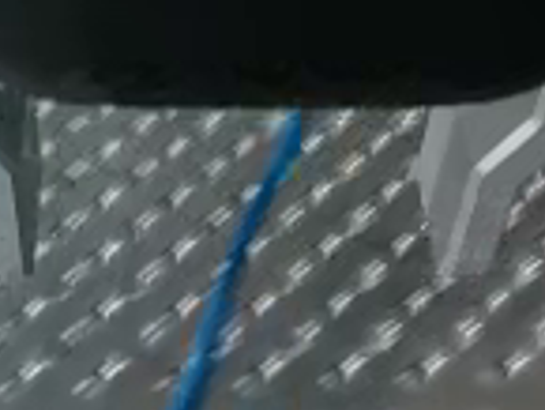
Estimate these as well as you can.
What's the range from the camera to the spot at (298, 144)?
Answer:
0.342 metres
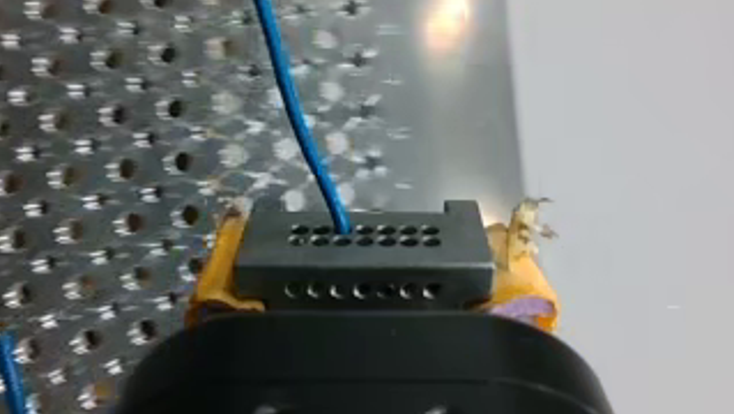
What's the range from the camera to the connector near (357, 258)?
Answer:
0.117 metres
